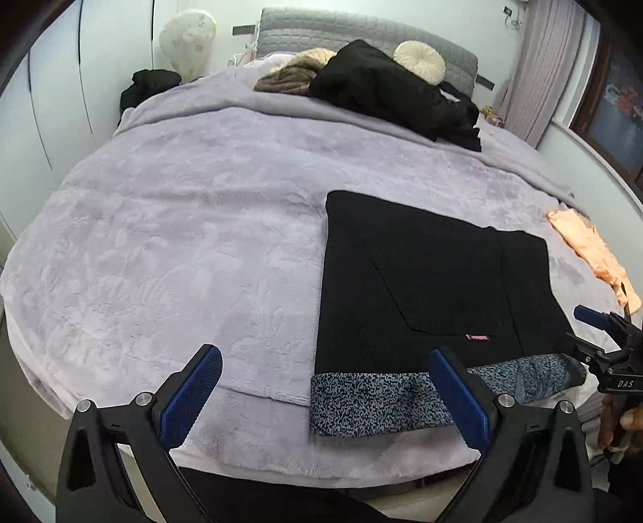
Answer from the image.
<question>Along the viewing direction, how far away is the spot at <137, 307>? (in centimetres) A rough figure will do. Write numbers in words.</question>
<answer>Eighteen centimetres.</answer>
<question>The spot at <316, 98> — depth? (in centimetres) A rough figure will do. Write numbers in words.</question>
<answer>Forty-eight centimetres.</answer>
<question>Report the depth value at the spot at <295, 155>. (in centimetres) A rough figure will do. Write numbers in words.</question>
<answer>Thirty-two centimetres.</answer>
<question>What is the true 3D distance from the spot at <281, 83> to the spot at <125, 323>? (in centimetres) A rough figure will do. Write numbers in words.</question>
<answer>Sixty-two centimetres.</answer>
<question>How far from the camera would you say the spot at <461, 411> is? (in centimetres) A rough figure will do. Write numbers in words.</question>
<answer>Seven centimetres.</answer>
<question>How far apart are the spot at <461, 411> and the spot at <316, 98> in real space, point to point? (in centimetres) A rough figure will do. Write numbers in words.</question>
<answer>Sixty-two centimetres.</answer>
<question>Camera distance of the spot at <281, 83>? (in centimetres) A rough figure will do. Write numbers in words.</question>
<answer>Forty-eight centimetres.</answer>
